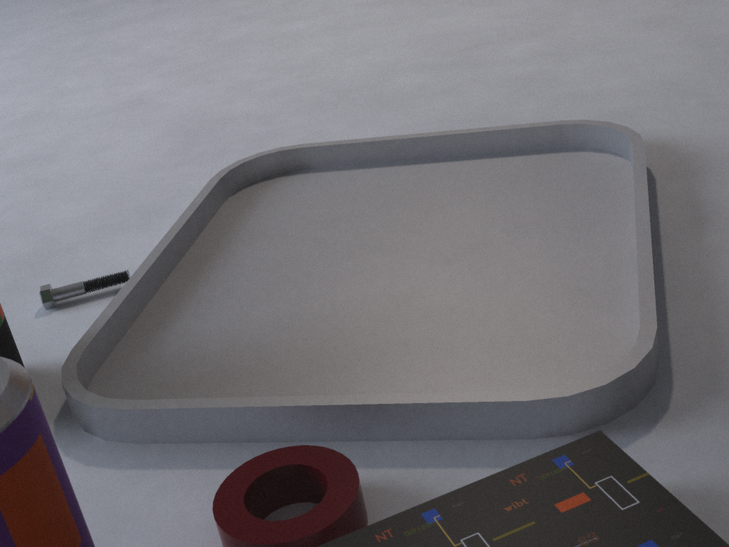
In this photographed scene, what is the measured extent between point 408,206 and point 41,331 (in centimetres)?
22.7

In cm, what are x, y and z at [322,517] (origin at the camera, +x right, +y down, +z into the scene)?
(-1.5, 8.7, 37.2)

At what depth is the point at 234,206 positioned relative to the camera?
0.687m

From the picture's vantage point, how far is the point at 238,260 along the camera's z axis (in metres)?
0.613

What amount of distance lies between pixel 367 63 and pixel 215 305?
1.426ft

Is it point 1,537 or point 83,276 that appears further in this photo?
point 83,276

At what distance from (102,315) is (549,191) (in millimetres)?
269

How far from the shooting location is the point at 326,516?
0.373m

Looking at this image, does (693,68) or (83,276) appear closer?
(83,276)

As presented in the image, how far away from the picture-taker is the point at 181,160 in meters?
0.795

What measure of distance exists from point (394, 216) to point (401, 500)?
25.8 centimetres

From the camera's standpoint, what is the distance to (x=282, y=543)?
364 millimetres

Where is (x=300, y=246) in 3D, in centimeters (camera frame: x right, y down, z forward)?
(-3.8, -1.6, 61.4)

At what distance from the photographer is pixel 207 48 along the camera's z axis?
1093 mm

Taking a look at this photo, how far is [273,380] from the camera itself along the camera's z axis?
19.25 inches

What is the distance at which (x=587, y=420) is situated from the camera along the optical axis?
419 mm

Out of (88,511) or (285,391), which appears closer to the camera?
(88,511)
